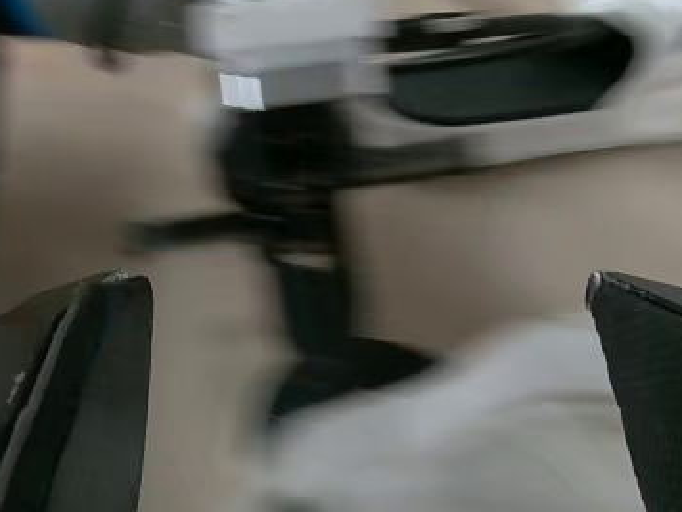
extra camera distance the spot at pixel (491,50) compared to the spot at pixel (225,22) ... 7.6 inches.
closer to viewer the spot at pixel (556,123) vs the spot at pixel (25,4) ... The spot at pixel (25,4).
lens-to-spot at pixel (663,382) distance ... 3.4 inches.
the spot at pixel (675,489) depth (from camera) ... 3.3 inches.
the spot at pixel (671,509) distance from viewpoint ... 3.4 inches.
straight-line distance the spot at pixel (25,4) to the spot at pixel (675,489) ... 11.7 inches.
